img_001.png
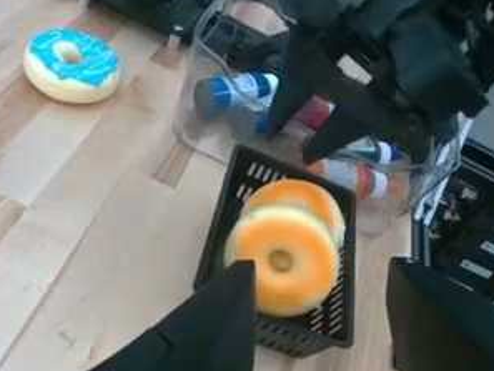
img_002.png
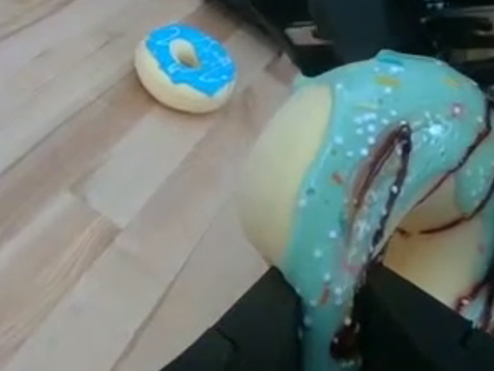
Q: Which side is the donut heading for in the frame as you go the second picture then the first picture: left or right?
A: Left.
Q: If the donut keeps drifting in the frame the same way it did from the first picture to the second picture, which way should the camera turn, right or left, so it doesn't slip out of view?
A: Right.
